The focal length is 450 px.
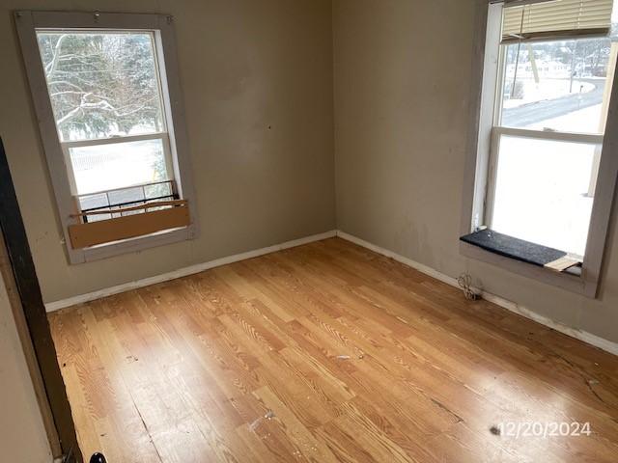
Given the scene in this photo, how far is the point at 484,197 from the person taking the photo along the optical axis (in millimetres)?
3064

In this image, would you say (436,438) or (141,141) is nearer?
(436,438)

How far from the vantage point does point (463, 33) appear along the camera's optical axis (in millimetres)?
2857

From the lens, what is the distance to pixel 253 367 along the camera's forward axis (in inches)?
97.7

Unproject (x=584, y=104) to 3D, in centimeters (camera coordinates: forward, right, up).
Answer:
(242, 150, 69)

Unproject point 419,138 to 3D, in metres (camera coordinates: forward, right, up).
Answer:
(3.35, 0.83, 0.70)

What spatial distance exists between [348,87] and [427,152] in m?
1.05

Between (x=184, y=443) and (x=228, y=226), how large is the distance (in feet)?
6.91

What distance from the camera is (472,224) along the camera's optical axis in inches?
122

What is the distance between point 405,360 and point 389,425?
0.53 m

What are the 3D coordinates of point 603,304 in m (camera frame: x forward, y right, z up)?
(2.46, 1.63, -0.40)

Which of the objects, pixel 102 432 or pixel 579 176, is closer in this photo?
pixel 102 432

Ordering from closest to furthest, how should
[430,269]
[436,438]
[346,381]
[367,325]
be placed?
[436,438], [346,381], [367,325], [430,269]

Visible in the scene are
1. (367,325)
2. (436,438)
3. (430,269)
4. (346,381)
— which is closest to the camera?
(436,438)

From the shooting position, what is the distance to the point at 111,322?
9.89 feet

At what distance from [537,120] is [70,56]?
118 inches

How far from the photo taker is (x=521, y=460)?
1814mm

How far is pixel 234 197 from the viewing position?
12.5 feet

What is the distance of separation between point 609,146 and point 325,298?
1.94 metres

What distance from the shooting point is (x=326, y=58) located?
3947 mm

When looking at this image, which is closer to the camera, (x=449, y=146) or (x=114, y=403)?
(x=114, y=403)

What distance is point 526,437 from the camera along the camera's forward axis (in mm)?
1924

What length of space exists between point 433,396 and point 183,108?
261cm
